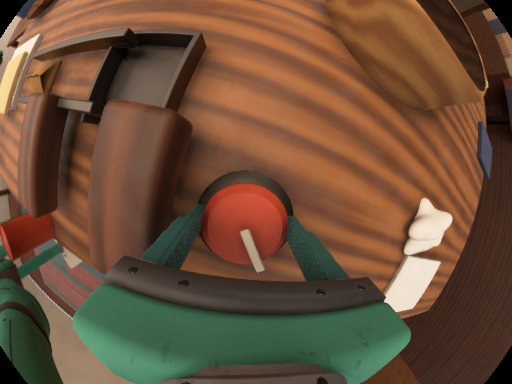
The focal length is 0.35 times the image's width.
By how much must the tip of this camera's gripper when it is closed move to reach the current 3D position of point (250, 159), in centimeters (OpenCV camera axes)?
(0.6, -7.0, 0.2)

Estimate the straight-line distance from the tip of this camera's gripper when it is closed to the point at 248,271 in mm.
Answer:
84

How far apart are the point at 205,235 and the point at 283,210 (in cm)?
8.9

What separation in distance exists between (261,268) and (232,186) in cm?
9.6

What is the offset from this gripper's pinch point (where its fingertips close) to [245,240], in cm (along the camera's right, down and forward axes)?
(0.2, 1.7, -2.6)

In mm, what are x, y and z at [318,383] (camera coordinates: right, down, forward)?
(15, 44, 23)

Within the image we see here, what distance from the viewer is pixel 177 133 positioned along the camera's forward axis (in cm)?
12.6

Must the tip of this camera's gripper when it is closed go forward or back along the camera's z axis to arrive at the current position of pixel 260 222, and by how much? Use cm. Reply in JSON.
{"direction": "back", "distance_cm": 2.0}

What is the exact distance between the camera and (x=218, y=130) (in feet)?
0.651

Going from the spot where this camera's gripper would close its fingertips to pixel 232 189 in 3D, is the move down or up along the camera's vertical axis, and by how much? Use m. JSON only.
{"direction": "up", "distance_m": 0.035}

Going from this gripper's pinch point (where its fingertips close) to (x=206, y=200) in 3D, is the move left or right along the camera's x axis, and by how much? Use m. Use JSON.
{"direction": "left", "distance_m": 0.044}

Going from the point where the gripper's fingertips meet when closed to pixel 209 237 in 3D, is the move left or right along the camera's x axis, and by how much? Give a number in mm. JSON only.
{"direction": "left", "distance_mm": 38}

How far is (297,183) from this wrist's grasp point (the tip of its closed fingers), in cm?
7.7

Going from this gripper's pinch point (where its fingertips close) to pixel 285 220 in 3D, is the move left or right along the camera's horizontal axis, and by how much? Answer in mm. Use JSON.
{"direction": "right", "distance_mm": 44}

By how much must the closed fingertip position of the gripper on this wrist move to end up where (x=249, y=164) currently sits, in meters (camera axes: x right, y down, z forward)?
(0.005, -0.065, 0.003)

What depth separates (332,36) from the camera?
0.590 ft

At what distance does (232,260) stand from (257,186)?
0.291ft

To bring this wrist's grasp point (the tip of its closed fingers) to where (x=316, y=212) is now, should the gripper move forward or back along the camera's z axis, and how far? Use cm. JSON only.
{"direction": "forward", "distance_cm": 2.0}

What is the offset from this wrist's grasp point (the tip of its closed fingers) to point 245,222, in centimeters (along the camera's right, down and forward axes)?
(0.2, -0.1, -2.1)

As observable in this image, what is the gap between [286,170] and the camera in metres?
0.213
